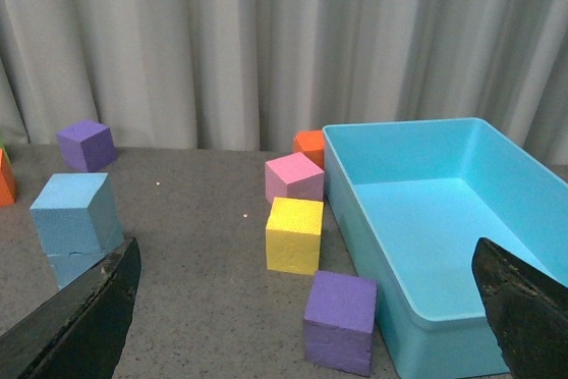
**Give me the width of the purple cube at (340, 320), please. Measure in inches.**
2.3

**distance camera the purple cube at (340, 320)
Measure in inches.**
13.4

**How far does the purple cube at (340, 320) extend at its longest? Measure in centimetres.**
8.3

